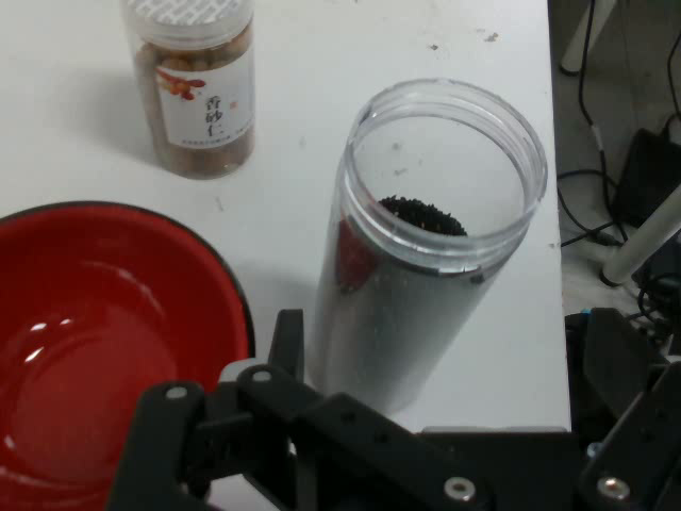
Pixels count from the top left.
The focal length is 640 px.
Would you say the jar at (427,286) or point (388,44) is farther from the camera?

Point (388,44).

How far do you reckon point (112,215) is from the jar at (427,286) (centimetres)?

17.3 centimeters

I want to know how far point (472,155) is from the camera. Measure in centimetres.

Depth: 21.9 centimeters.

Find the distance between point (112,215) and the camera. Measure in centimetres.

Approximately 30.5 centimeters.

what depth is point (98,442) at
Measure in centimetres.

Approximately 30.5 centimeters.

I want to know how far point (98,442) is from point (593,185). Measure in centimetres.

Roughly 99.7 centimeters.

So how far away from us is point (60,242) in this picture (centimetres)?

About 30.8 centimeters.

